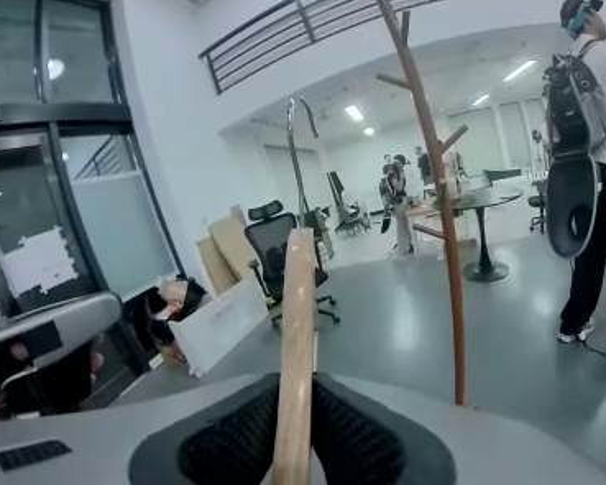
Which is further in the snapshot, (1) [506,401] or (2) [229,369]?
(2) [229,369]

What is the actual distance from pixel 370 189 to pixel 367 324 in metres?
5.350

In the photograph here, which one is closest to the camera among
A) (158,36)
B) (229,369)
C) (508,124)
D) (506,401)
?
(506,401)

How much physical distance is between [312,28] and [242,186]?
2571mm

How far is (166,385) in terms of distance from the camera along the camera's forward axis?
6.383 feet

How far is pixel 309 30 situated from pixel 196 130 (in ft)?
6.882

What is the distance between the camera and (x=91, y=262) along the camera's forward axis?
1.921 meters

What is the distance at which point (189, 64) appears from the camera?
123.20 inches

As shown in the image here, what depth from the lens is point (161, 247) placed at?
279.7 centimetres

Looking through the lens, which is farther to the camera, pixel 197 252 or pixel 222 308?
pixel 197 252

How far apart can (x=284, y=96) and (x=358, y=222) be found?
13.733ft

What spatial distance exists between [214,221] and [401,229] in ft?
9.745

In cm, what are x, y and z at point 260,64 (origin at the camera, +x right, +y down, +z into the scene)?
(-61.9, -264.2, 320.6)

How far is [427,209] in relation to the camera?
132.80 inches

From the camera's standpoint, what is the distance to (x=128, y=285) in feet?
7.639

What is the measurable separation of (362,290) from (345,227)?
386.3cm

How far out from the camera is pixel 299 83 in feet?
9.869

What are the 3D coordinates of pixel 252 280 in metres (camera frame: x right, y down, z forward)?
(-0.601, 0.447, 2.862)

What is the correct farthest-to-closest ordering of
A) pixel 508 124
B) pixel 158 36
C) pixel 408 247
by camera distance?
pixel 508 124, pixel 408 247, pixel 158 36

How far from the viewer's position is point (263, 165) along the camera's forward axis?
4656mm

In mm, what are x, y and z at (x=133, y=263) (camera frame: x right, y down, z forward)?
(-1893, 233, 2435)

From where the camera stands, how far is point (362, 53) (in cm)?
262.2

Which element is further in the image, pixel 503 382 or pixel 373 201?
pixel 373 201
